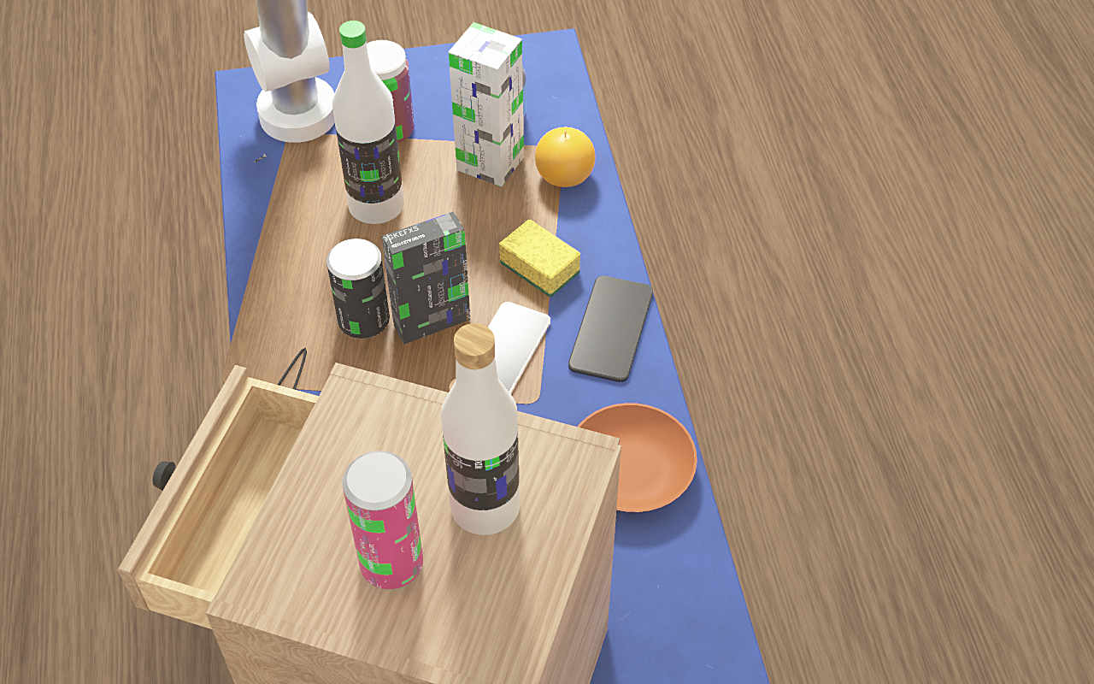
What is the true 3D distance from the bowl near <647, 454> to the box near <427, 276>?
Approx. 0.34 m.

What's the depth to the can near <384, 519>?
Approx. 1.07 m.

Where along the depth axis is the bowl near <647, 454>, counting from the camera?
Approx. 1.67 m.

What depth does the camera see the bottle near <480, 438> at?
Approx. 1.08 m.

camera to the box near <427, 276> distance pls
Approx. 1.70 m.

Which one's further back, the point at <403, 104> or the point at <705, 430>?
The point at <705, 430>.

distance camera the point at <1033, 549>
Approx. 2.47 m.

